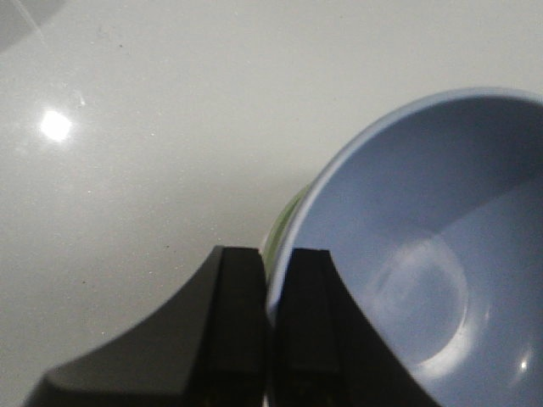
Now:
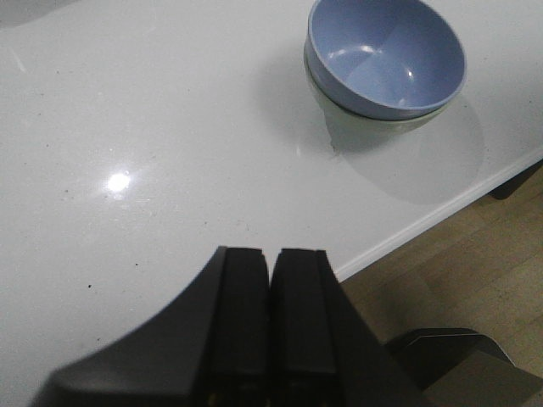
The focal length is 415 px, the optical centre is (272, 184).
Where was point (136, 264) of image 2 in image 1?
out of view
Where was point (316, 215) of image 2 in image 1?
out of view
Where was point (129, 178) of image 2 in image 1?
out of view
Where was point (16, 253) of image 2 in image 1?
out of view
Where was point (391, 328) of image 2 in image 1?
hidden
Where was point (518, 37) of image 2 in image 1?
out of view
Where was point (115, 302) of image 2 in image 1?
out of view
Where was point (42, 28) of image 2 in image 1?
out of view
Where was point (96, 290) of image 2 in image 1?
out of view
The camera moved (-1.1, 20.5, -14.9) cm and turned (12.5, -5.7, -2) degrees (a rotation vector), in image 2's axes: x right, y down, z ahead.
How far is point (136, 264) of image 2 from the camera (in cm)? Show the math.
Match in image 1: out of view, so can't triangulate
Estimated depth ~ 33.1 cm
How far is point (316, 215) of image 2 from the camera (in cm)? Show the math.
Match in image 1: out of view, so can't triangulate
Estimated depth ~ 34.8 cm
